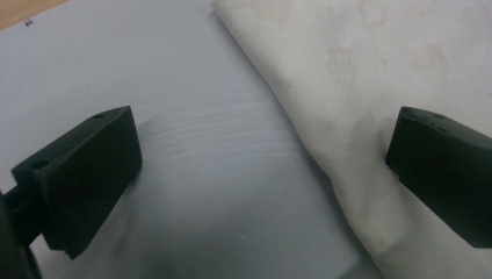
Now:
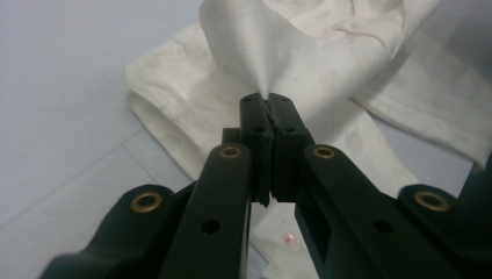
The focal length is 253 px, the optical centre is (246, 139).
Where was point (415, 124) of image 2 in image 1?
out of view
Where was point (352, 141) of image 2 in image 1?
out of view
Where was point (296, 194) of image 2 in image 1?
on the gripper
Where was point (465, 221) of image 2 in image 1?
on the gripper
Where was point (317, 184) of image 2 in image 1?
on the gripper
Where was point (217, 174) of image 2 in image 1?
on the gripper
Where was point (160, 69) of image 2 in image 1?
out of view
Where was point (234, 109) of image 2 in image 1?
out of view
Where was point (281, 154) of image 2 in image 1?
moved
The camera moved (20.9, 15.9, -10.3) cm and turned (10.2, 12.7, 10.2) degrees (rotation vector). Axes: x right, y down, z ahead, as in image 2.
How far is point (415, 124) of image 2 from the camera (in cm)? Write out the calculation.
Match in image 1: out of view, so can't triangulate
Depth by eye ≈ 20.7 cm
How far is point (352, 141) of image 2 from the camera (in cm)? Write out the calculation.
Match in image 1: out of view, so can't triangulate
Depth by eye ≈ 19.1 cm
